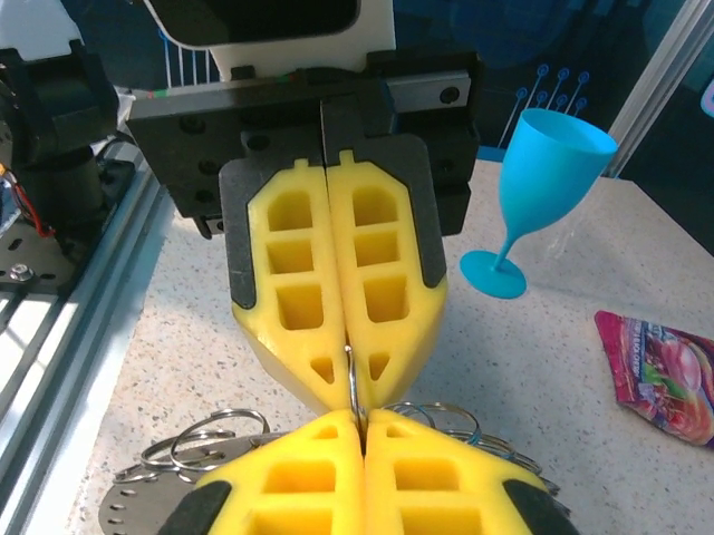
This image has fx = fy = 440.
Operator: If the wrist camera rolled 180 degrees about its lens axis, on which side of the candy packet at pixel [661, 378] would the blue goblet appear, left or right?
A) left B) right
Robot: B) right
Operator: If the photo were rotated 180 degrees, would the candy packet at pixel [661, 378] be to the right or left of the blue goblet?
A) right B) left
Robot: B) left
